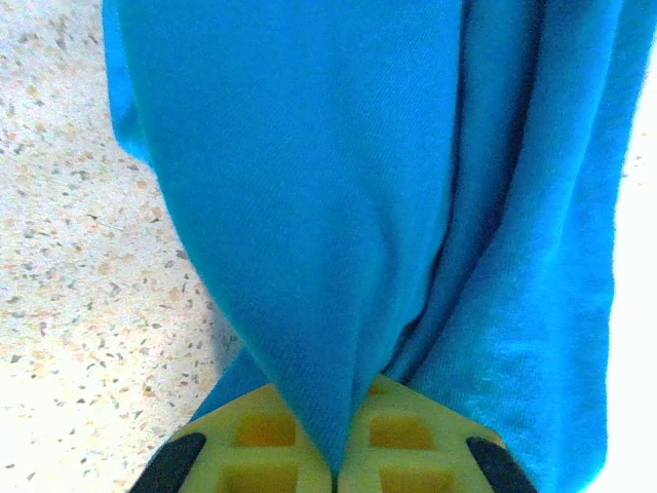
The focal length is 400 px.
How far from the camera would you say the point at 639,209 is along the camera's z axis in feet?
0.590

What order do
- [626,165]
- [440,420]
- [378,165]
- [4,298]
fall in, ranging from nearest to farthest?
[440,420]
[378,165]
[4,298]
[626,165]

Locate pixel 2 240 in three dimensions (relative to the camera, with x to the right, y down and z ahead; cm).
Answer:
(-11.4, -0.2, 13.8)

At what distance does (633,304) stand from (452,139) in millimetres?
129

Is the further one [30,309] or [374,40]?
[30,309]

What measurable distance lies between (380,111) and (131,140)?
8.5 cm

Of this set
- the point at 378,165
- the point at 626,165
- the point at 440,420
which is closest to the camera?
the point at 440,420

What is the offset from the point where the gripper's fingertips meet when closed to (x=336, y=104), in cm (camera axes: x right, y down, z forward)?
(0.1, -7.4, 1.8)

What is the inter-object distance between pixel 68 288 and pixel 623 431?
0.239m

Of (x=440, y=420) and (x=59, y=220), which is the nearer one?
(x=440, y=420)

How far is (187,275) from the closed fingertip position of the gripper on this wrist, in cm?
8.0

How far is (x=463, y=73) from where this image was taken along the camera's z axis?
5.06 inches

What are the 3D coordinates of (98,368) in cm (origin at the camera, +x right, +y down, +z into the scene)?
(-8.3, 4.4, 14.3)

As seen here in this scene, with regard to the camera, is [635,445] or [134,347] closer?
[134,347]

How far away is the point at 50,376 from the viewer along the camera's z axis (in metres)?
0.140

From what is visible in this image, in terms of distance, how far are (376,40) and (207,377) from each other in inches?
5.07

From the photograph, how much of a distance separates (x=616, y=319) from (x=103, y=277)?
8.47 inches

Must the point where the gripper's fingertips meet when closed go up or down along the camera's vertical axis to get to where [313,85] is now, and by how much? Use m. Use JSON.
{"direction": "up", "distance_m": 0.079}

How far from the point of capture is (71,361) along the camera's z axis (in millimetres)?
142

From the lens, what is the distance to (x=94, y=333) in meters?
0.143

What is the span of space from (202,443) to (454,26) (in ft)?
0.434

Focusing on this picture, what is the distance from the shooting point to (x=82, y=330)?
5.60 inches

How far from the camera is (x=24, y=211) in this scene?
0.456 ft

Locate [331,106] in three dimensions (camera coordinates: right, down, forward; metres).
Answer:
(0.001, -0.039, 0.111)

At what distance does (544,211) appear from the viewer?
0.390ft

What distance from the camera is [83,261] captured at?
14.2 cm

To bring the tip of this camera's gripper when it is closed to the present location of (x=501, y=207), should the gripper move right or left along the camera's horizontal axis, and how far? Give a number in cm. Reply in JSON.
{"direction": "right", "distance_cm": 5.4}
